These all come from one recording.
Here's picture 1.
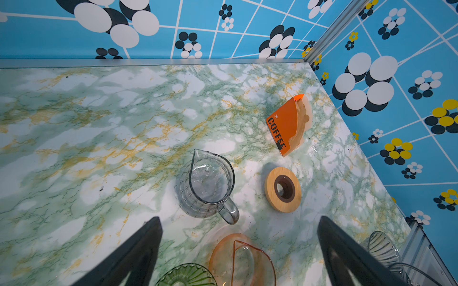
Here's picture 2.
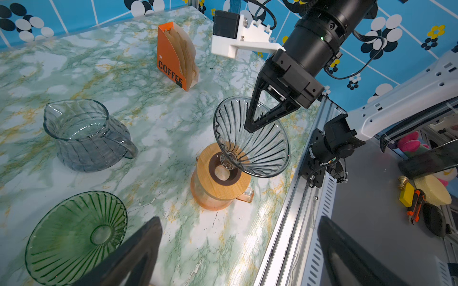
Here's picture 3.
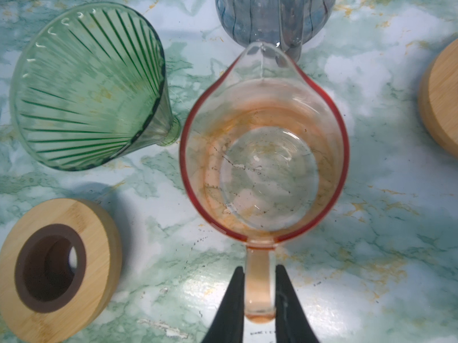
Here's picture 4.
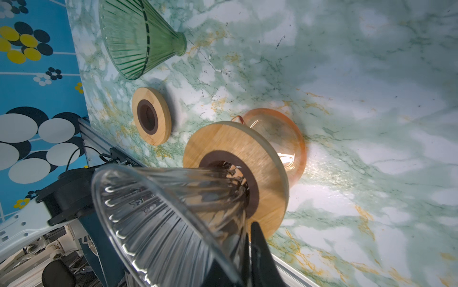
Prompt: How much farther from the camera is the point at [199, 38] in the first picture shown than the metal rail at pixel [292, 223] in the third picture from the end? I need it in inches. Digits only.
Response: 3.1

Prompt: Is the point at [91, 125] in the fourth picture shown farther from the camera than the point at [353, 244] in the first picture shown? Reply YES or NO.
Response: YES

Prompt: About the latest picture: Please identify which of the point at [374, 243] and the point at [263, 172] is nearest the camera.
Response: point at [263, 172]

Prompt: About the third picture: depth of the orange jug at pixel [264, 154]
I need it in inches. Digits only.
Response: 6.5

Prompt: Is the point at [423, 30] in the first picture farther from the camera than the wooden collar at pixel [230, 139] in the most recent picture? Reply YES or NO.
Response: YES

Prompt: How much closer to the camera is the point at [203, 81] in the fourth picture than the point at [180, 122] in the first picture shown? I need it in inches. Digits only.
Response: 5.5

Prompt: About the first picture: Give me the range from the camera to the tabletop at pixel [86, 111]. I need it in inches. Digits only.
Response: 12.3

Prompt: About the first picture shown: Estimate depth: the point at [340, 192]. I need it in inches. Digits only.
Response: 19.3

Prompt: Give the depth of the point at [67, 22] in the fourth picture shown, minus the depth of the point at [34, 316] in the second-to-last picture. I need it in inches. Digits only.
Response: 10.9

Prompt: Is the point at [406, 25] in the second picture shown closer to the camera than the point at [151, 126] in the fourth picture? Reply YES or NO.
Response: NO

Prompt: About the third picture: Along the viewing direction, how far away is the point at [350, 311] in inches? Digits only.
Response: 5.4

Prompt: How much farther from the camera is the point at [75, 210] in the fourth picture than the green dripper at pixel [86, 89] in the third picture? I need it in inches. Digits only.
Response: 5.9

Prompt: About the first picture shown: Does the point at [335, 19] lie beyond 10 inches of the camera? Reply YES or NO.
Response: YES

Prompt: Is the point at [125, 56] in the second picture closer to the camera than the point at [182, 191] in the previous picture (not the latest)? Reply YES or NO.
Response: NO

